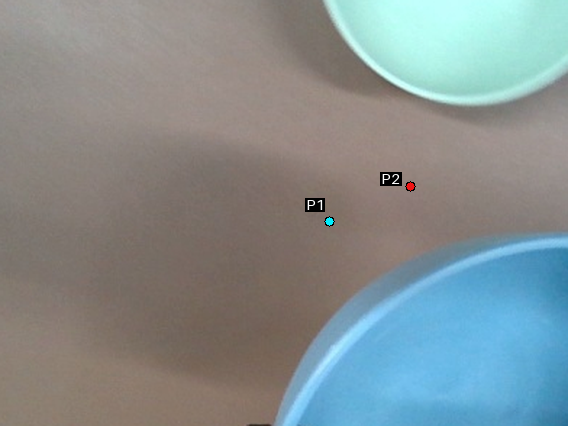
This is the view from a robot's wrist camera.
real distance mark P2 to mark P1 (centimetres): 5
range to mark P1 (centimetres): 32
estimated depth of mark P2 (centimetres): 32
